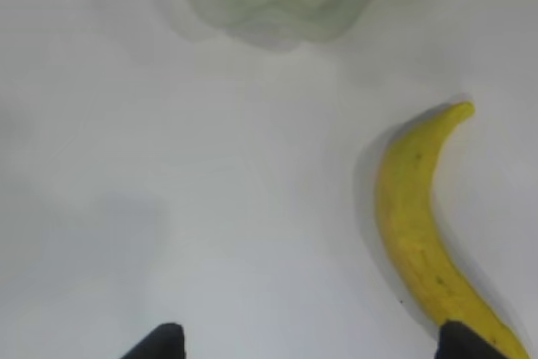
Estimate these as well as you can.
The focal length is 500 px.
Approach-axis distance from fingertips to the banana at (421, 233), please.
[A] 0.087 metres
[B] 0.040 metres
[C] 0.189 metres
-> [C]
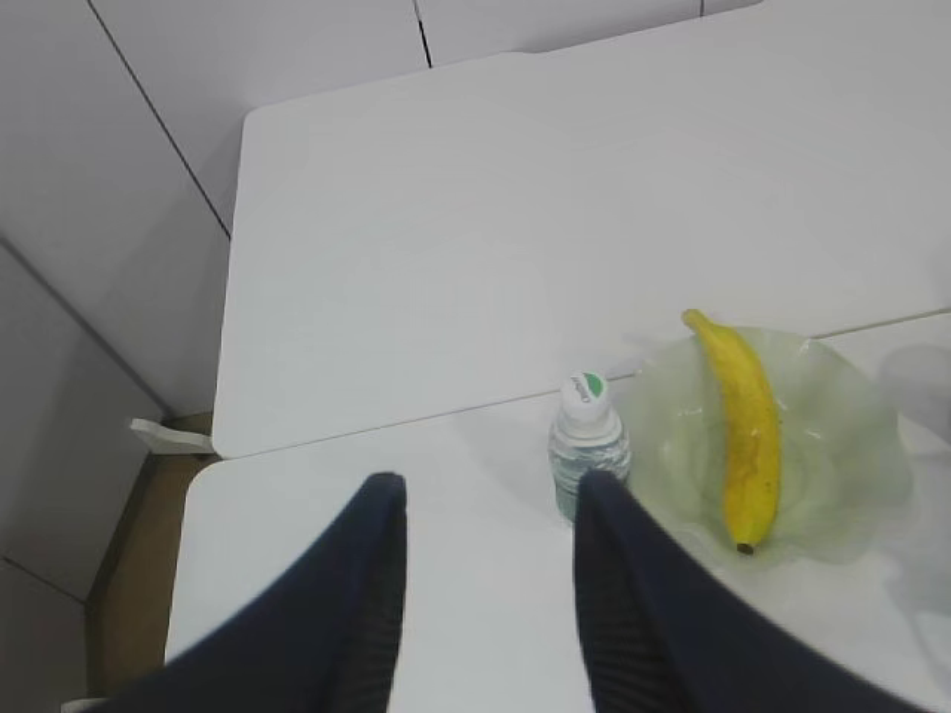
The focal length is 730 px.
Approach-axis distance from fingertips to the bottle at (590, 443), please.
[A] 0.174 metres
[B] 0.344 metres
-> [B]
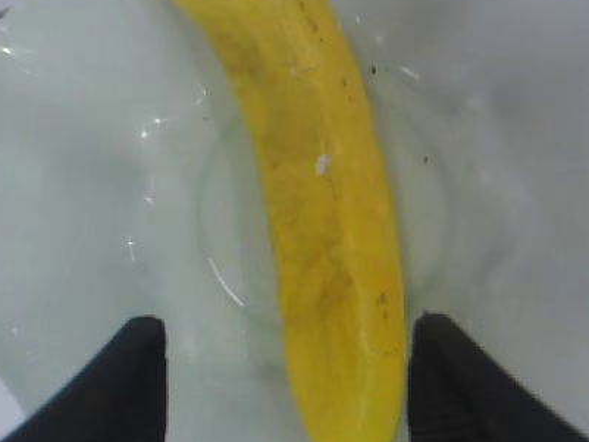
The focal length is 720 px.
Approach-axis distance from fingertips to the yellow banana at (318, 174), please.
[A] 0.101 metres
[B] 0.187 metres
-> [A]
